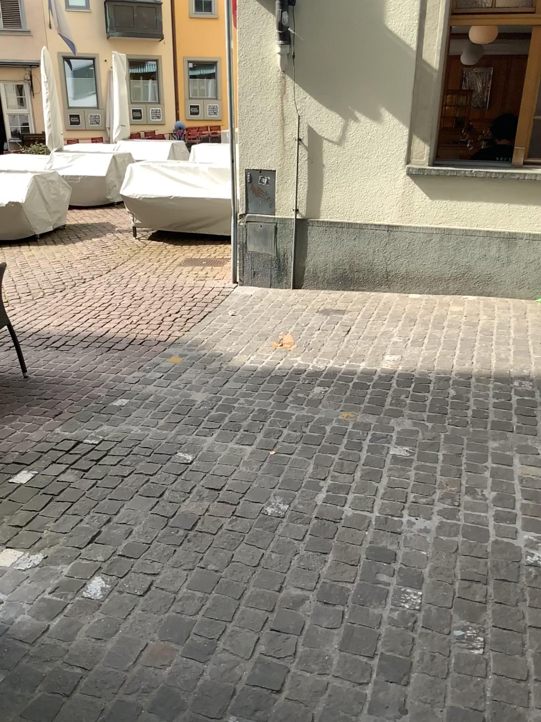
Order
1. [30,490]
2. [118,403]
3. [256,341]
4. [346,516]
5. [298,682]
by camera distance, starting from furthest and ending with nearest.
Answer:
[256,341] → [118,403] → [30,490] → [346,516] → [298,682]

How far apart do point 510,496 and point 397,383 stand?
1287 mm

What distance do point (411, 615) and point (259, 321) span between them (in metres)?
3.25

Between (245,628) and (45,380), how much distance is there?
8.86 feet

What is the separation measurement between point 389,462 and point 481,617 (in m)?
1.02

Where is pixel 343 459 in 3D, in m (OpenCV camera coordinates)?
(0.37, 0.53, 2.98)

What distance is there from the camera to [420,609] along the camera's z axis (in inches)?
79.6

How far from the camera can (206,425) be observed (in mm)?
3363

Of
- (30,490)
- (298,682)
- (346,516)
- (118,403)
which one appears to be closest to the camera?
(298,682)

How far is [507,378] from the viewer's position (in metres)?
3.86

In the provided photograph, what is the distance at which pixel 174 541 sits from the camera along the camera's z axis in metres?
2.37

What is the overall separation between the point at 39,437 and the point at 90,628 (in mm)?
1603

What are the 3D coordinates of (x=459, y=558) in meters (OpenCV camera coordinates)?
(0.72, 0.77, 2.26)

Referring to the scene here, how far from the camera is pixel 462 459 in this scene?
294 centimetres

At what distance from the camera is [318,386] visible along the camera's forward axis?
3.81m

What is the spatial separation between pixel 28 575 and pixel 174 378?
1968 mm

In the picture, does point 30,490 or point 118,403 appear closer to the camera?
point 30,490

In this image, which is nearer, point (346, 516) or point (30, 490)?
point (346, 516)

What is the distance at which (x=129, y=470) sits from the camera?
2.92 m

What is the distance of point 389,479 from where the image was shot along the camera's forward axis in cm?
280

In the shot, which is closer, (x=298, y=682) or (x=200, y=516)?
(x=298, y=682)

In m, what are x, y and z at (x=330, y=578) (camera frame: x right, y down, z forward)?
(0.22, 0.82, 2.17)

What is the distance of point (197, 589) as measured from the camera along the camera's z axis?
2.11m
